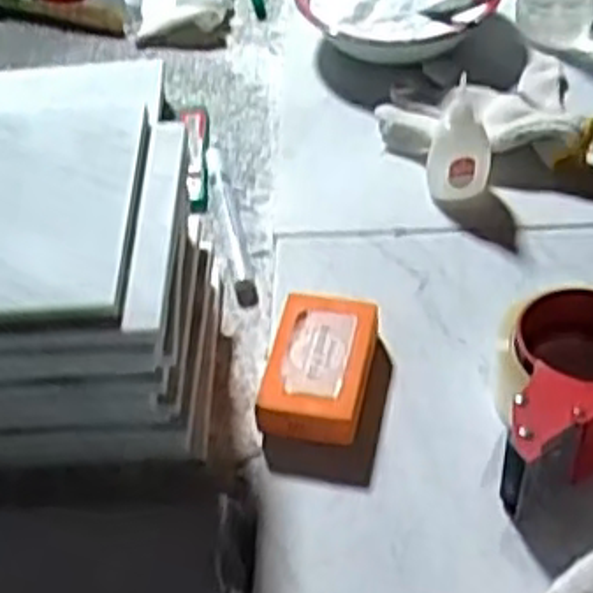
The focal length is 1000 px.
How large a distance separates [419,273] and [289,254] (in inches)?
3.74

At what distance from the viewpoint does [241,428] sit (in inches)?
24.46

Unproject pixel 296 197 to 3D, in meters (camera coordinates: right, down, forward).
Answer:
(0.000, -0.073, 0.753)

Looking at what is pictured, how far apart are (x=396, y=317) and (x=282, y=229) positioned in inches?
4.80

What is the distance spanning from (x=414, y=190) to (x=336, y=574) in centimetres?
31.2

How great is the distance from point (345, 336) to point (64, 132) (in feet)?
0.669

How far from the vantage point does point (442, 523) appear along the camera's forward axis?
55.9 centimetres

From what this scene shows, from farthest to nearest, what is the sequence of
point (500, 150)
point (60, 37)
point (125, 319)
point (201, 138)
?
point (60, 37) > point (201, 138) > point (500, 150) > point (125, 319)

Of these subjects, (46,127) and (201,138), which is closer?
(46,127)

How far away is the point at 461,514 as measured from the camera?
56.2cm

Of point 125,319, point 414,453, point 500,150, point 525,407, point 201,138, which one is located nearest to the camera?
point 125,319

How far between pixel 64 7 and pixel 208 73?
0.181 m

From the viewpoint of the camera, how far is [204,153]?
796mm

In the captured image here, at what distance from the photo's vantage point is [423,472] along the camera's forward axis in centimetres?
58.2

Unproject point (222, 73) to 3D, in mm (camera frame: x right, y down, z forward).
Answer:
(-64, -195, 886)

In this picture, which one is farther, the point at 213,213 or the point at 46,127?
the point at 213,213

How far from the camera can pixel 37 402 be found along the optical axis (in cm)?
54.7

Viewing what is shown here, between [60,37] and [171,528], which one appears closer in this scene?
[171,528]

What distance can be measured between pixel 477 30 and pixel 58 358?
467 millimetres

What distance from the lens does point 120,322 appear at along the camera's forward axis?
0.480 m

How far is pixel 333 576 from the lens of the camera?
54.0cm

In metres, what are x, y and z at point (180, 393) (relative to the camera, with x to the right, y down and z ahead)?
(-0.064, 0.054, 0.554)

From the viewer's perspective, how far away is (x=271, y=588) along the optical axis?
542 mm
